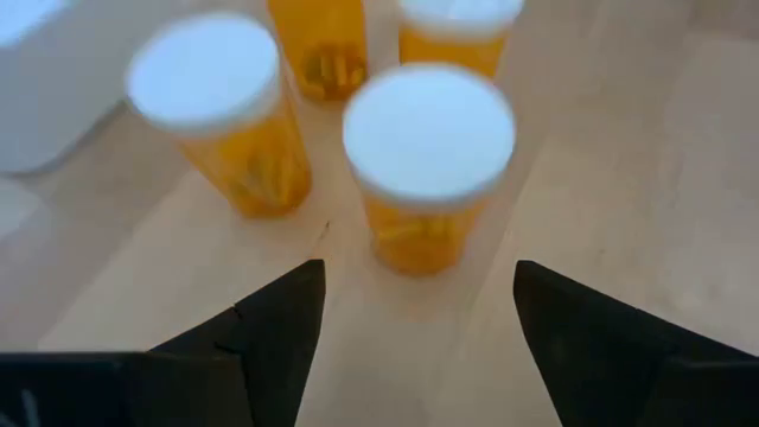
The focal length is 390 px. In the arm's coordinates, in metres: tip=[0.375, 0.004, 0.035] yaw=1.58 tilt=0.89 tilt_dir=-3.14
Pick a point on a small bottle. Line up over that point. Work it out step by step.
Small bottle: pixel (206, 88)
Spot straight below the gripper: (410, 323)
Offset right in the picture ≈ -0.064 m
Offset up in the picture ≈ 0.052 m
Picture right, in the arm's axes = (cos(yaw), sin(yaw)) = (cos(1.58), sin(1.58)) = (-0.009, 1.000)
Picture up, in the arm's axes = (-sin(yaw), cos(yaw)) = (-1.000, -0.009)
Move = offset right × picture right + offset up × picture up = -0.064 × (-0.009, 1.000) + 0.052 × (-1.000, -0.009) = (-0.051, -0.064) m
Goal = tip + move = (0.375, 0.004) + (-0.051, -0.064) = (0.324, -0.060) m
Distance to move = √((-0.051)² + (-0.064)²) = 0.082 m
Lined up before moving (within 0.02 m)? 0.082 ≥ 0.02, so no
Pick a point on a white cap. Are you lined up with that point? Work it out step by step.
White cap: pixel (428, 122)
Spot straight below the gripper: (410, 323)
Offset right in the picture ≈ 0.002 m
Offset up in the picture ≈ 0.037 m
Picture right, in the arm's axes = (cos(yaw), sin(yaw)) = (cos(1.58), sin(1.58)) = (-0.009, 1.000)
Picture up, in the arm's axes = (-sin(yaw), cos(yaw)) = (-1.000, -0.009)
Move = offset right × picture right + offset up × picture up = 0.002 × (-0.009, 1.000) + 0.037 × (-1.000, -0.009) = (-0.037, 0.002) m
Goal = tip + move = (0.375, 0.004) + (-0.037, 0.002) = (0.338, 0.006) m
Distance to move = √((-0.037)² + 0.002²) = 0.037 m
Lined up (within 0.02 m)? 0.037 ≥ 0.02, so no
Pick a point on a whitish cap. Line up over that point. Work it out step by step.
Whitish cap: pixel (465, 19)
Spot straight below the gripper: (410, 323)
Offset right in the picture ≈ 0.018 m
Offset up in the picture ≈ 0.086 m
Picture right, in the arm's axes = (cos(yaw), sin(yaw)) = (cos(1.58), sin(1.58)) = (-0.009, 1.000)
Picture up, in the arm's axes = (-sin(yaw), cos(yaw)) = (-1.000, -0.009)
Move = offset right × picture right + offset up × picture up = 0.018 × (-0.009, 1.000) + 0.086 × (-1.000, -0.009) = (-0.086, 0.017) m
Goal = tip + move = (0.375, 0.004) + (-0.086, 0.017) = (0.289, 0.021) m
Distance to move = √((-0.086)² + 0.017²) = 0.088 m
Lined up before moving (within 0.02 m)? 0.088 ≥ 0.02, so no
